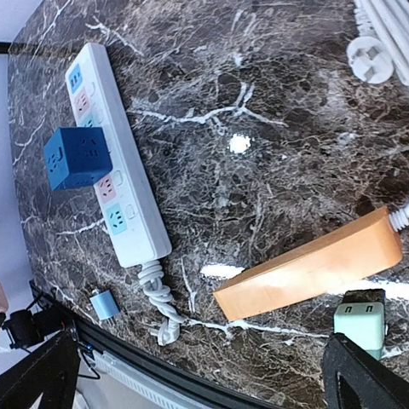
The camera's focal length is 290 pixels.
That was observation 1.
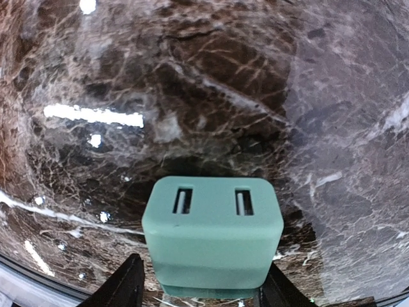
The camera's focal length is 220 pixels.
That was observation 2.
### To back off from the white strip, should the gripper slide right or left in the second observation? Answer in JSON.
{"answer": "right"}

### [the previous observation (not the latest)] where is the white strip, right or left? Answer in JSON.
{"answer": "left"}

